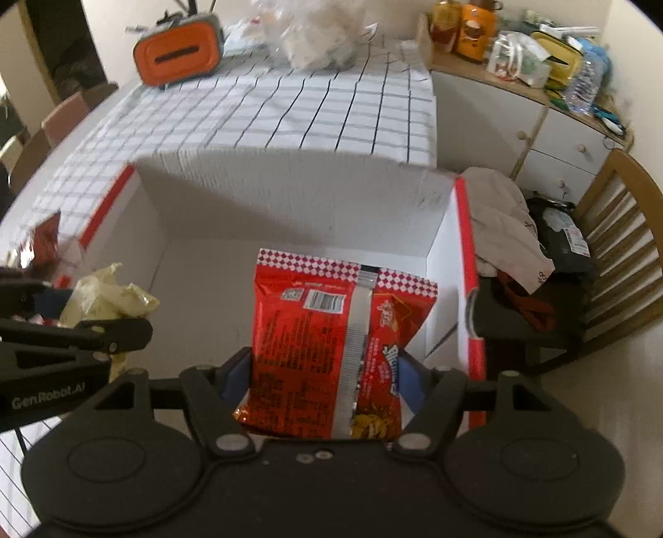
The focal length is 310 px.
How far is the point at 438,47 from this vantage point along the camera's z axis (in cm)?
54.7

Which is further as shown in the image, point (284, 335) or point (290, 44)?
point (290, 44)

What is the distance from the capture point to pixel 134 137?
0.431 metres

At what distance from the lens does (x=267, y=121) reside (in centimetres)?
42.0

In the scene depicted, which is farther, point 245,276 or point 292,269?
point 245,276

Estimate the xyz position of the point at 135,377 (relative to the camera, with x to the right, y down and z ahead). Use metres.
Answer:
(-0.055, 0.028, 0.075)

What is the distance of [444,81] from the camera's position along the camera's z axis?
525mm

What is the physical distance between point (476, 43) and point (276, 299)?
2.478 feet

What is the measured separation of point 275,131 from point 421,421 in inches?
17.06

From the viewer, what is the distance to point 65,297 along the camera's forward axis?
0.426 feet

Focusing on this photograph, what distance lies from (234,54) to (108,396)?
82.0 centimetres

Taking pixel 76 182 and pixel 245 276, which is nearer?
pixel 245 276

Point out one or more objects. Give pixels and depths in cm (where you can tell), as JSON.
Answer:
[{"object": "red chip bag", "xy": [331, 352], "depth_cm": 12.6}, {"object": "wooden chair", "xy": [613, 257]}]

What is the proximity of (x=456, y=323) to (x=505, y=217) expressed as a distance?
1.952 feet

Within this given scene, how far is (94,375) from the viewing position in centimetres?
8.4

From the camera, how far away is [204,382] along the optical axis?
8.0 centimetres

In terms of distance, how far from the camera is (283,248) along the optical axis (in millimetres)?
295

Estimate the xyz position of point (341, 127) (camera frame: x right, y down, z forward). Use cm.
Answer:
(2.4, -22.2, 40.5)
